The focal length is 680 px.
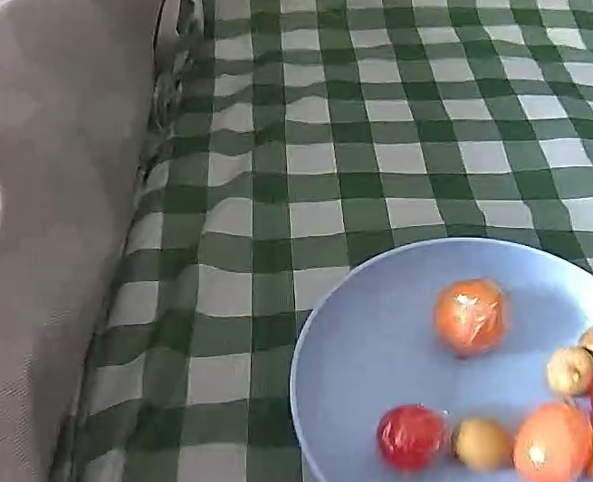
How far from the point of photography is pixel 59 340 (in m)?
0.270

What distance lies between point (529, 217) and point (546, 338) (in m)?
0.104

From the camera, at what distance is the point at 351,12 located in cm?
59.5

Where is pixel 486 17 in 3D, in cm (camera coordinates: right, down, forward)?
(17.1, -21.3, 58.6)

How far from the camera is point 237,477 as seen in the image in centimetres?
28.9

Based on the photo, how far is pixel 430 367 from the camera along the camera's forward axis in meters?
0.326

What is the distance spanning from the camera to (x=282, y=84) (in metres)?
0.524

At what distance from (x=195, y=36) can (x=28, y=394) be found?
389mm

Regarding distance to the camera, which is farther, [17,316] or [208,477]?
[208,477]

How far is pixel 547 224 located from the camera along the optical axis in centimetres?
40.9

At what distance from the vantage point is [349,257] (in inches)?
15.35

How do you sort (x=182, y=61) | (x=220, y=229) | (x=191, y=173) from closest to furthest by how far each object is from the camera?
(x=220, y=229) < (x=191, y=173) < (x=182, y=61)

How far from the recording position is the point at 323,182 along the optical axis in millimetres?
438

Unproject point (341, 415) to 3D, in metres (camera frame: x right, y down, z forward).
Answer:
(0.021, 0.079, 0.297)

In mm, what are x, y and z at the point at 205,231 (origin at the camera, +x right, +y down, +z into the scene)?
(-54, -7, 404)

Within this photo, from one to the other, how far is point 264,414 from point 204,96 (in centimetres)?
28.9

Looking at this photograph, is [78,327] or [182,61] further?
[182,61]

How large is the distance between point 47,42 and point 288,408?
229 mm

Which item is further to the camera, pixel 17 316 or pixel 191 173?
pixel 191 173

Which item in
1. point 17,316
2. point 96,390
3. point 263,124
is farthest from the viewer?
point 263,124

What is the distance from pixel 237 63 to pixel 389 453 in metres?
0.373

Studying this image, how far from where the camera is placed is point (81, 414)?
0.311m

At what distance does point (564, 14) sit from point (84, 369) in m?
0.526
